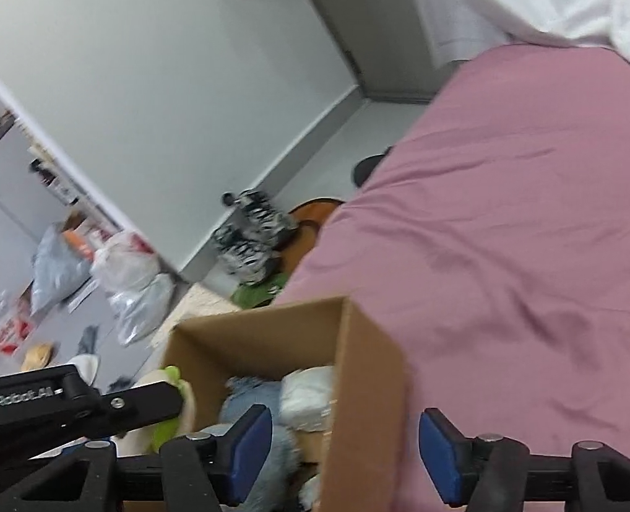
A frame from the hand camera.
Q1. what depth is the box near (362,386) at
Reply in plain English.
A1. Depth: 0.24 m.

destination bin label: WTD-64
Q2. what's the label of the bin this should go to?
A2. it should go to the bin labeled WTD-64.

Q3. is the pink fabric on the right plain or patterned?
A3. it's plain, with some wrinkles and creases in it.

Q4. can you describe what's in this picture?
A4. a robot gripper is by an open cardboard box with soft-looking items in it, next to a surface covered in pink fabric, with plastic bags and other clutter on the floor by a pale wall.

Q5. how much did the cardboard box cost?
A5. i can't tell what it cost from a photo.

